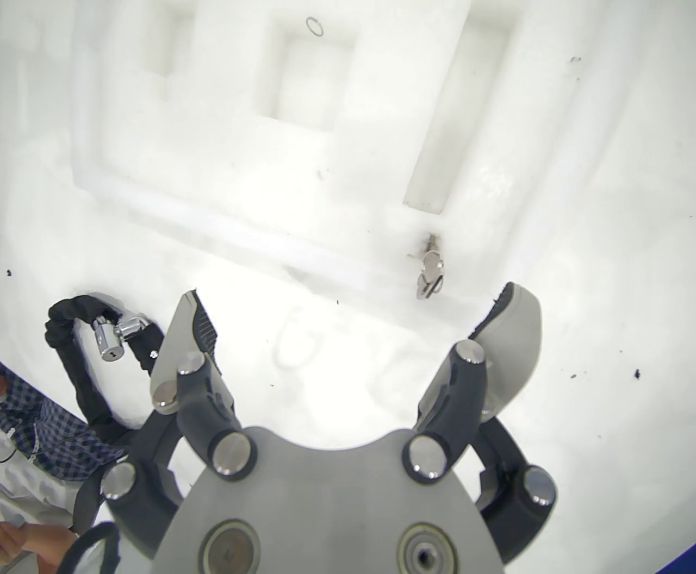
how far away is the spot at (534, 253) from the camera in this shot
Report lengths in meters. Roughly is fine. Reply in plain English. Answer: The depth of the spot at (534, 253) is 0.16 metres.
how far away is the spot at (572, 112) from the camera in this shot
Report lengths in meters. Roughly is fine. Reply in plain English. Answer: The depth of the spot at (572, 112) is 0.13 metres.
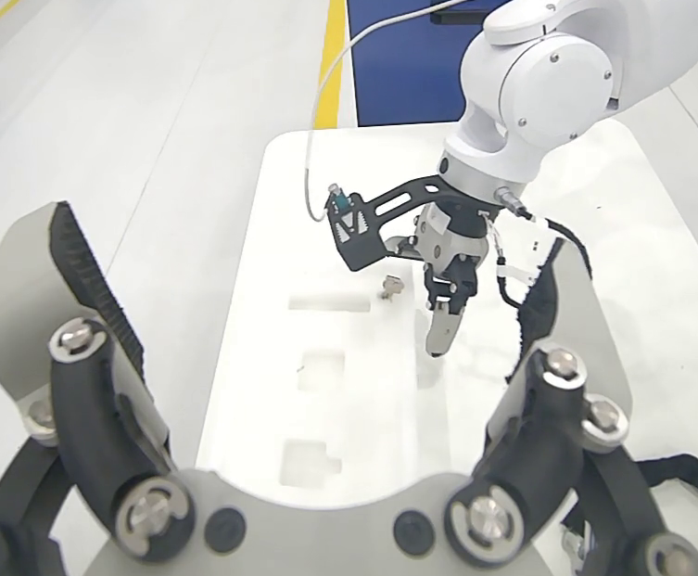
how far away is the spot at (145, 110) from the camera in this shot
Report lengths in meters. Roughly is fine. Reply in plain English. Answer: The depth of the spot at (145, 110) is 1.82 metres.
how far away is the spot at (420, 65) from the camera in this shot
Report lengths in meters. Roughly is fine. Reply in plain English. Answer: The depth of the spot at (420, 65) is 0.71 metres.
